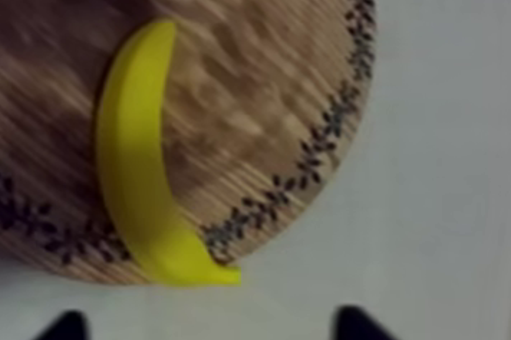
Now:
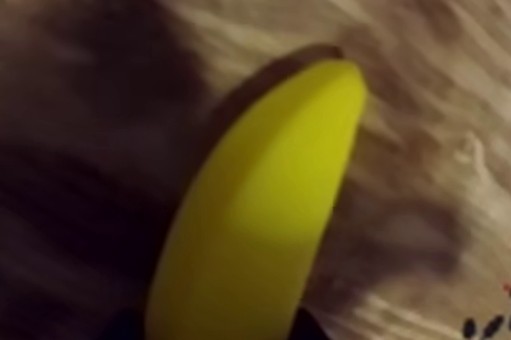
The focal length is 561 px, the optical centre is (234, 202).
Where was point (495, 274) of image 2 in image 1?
[288, 153]
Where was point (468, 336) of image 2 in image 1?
[276, 185]
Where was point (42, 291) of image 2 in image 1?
[76, 112]
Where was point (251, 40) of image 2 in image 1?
[181, 22]
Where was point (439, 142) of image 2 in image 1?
[256, 80]
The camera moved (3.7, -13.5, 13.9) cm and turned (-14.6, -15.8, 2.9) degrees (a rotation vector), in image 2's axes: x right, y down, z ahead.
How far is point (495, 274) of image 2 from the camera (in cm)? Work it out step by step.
Match in image 1: (288, 153)
Lens distortion: too large to triangulate
Estimated depth ≈ 15.3 cm
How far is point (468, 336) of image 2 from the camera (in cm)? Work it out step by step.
Match in image 1: (276, 185)
Lens distortion: too large to triangulate
Estimated depth ≈ 15.7 cm
